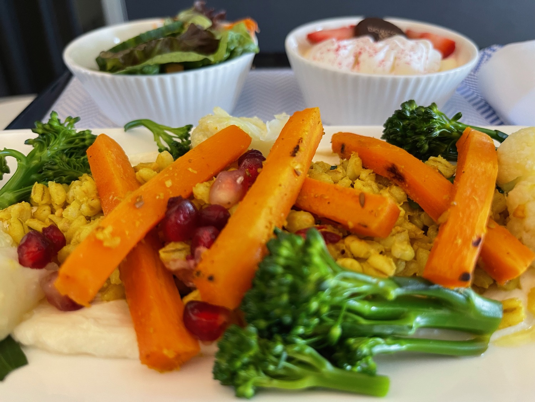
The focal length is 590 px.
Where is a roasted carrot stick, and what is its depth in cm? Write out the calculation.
Location: (143, 271)
Edges: (100, 135), (174, 368)
Apparent size = √((174 - 100)² + (368 - 135)²) = 244 px
Real size ≈ 7.4 cm
Distance from the camera = focal length × real size / apparent size = 590 × 7.4 / 244 = 17.9 cm
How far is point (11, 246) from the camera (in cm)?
19.1
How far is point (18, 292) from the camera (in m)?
0.180
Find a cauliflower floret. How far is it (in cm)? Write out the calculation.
Location: (245, 124)
Edges: (196, 126), (281, 129)
Apparent size = √((281 - 196)² + (129 - 126)²) = 85 px
Real size ≈ 3.2 cm
Distance from the camera = focal length × real size / apparent size = 590 × 3.2 / 85 = 22.2 cm
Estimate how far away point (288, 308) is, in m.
0.160
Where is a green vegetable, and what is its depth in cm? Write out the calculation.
Location: (358, 304)
Edges: (253, 285), (495, 328)
Apparent size = √((495 - 253)² + (328 - 285)²) = 246 px
Real size ≈ 6.9 cm
Distance from the camera = focal length × real size / apparent size = 590 × 6.9 / 246 = 16.5 cm
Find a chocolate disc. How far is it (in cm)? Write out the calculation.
Location: (377, 29)
Edges: (355, 26), (404, 33)
Apparent size = √((404 - 355)² + (33 - 26)²) = 49 px
Real size ≈ 2.8 cm
Distance from the camera = focal length × real size / apparent size = 590 × 2.8 / 49 = 33.7 cm
